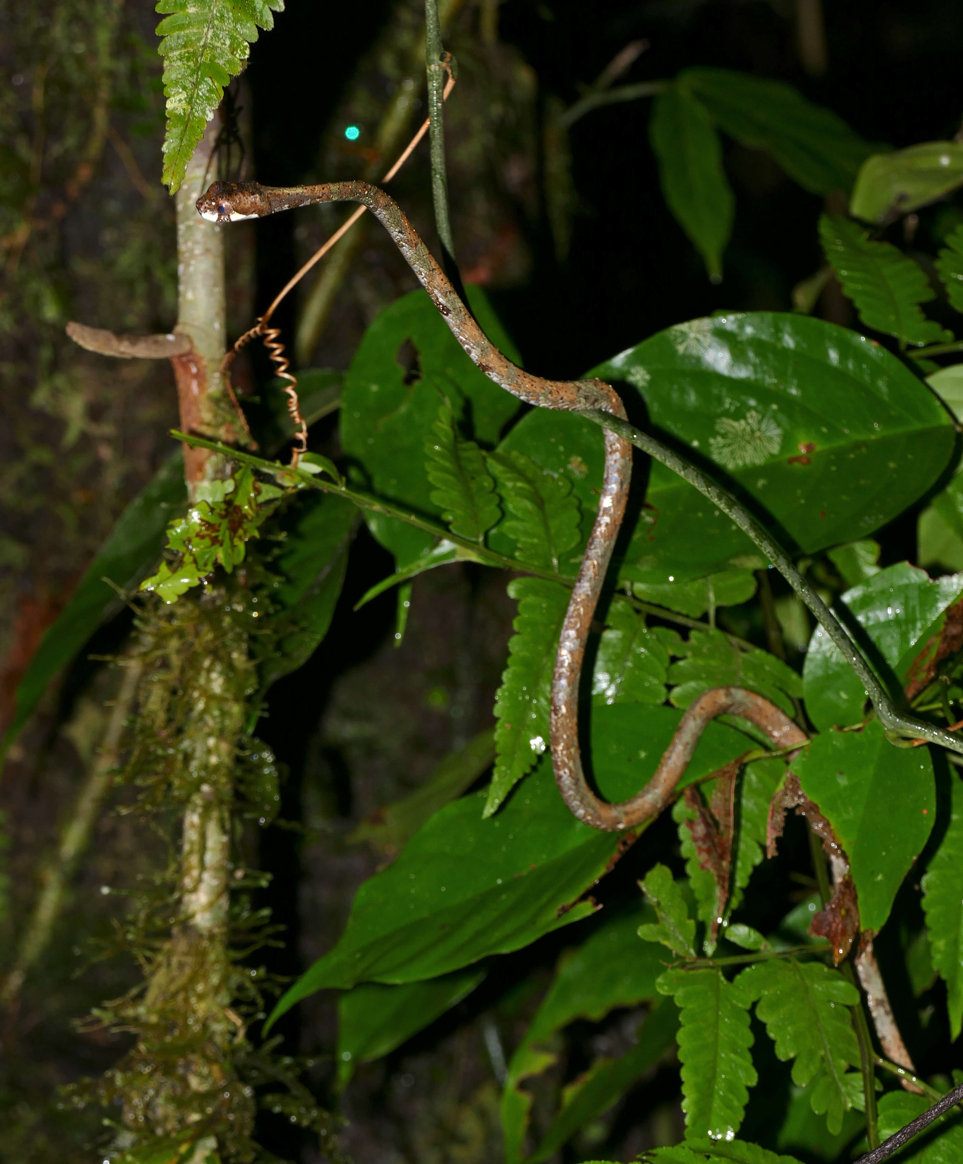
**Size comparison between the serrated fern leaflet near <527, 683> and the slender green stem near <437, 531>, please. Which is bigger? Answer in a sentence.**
I'd go with the slender green stem.

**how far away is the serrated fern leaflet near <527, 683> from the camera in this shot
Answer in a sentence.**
Its depth is about 12 inches.

